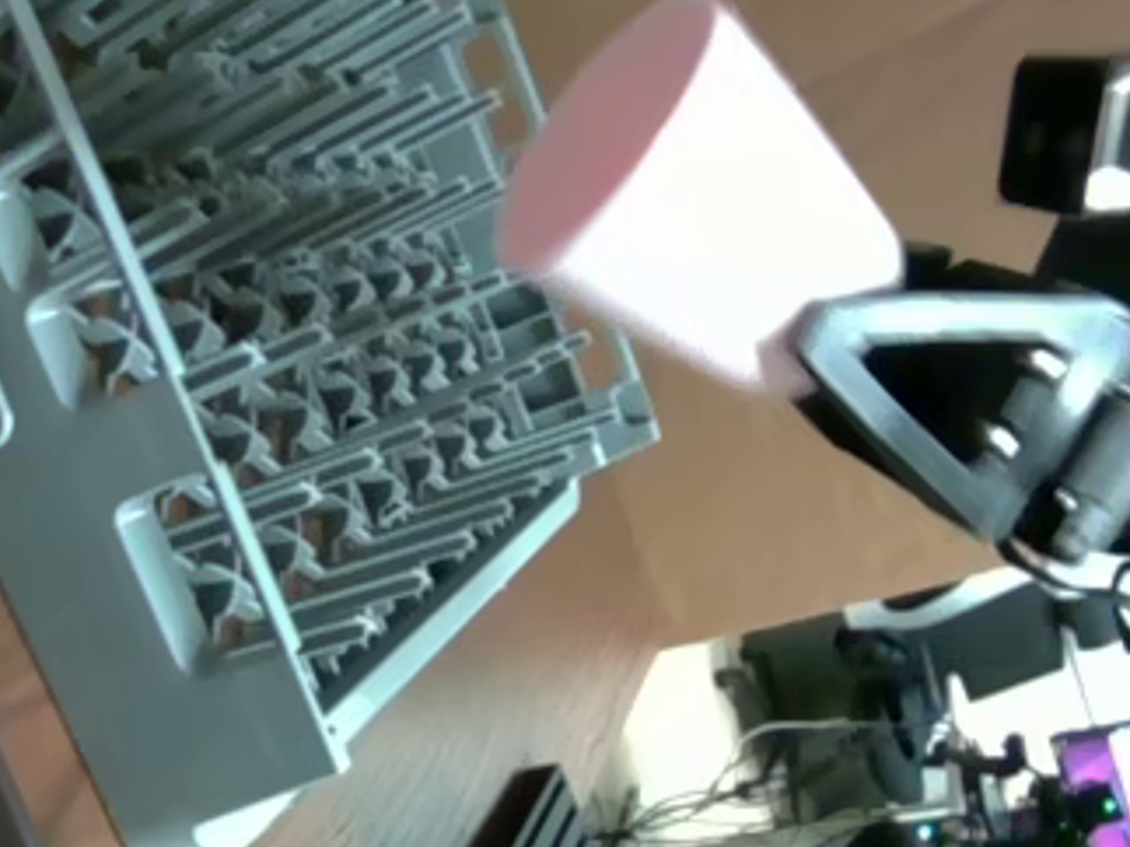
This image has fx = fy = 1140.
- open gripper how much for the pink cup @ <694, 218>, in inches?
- Just about 3.0 in.
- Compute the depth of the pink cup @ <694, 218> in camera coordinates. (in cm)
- Roughly 24.4 cm.
